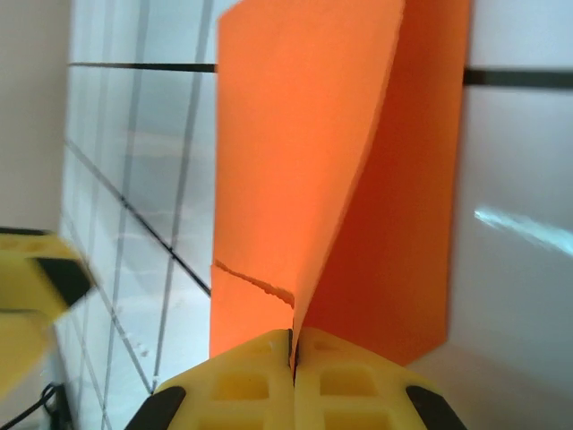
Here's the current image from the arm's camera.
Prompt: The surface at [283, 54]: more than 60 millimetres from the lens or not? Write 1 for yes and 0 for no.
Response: 1

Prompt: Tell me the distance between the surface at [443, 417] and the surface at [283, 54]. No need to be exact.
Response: 113 millimetres

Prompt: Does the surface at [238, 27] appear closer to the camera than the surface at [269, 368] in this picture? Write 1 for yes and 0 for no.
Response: 0

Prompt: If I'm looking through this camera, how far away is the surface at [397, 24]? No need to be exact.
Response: 86 millimetres

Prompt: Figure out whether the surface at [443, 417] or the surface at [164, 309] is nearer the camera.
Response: the surface at [443, 417]

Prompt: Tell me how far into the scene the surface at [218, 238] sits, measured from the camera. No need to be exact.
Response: 156 millimetres

